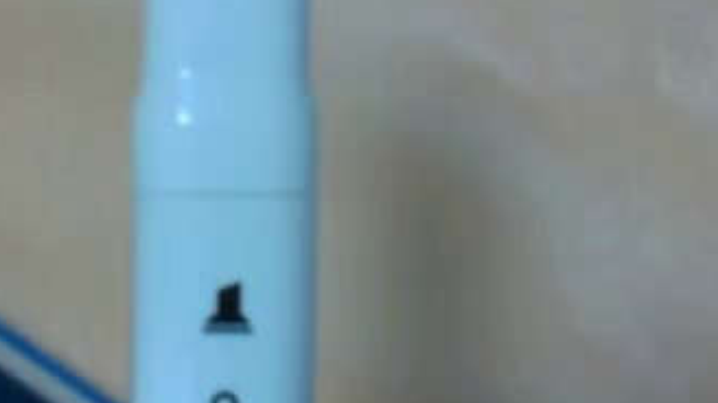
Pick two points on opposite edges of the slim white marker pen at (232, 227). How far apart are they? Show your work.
Physical span: about 1.4 cm
Edge pixels: (137, 226), (314, 229)
Span in the image = sqrt((314 - 137)^2 + (229 - 226)^2) = 177 px
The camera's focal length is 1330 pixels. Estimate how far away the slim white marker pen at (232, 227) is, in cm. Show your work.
Depth = focal length * physical span / span in the image = 1330 * 1.4 / 177 = 10.5 cm
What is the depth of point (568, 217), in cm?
23.9
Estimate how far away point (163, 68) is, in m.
0.10
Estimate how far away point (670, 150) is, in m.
0.24
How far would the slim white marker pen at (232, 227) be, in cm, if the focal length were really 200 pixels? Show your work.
Depth = focal length * physical span / span in the image = 200 * 1.4 / 177 = 1.6 cm
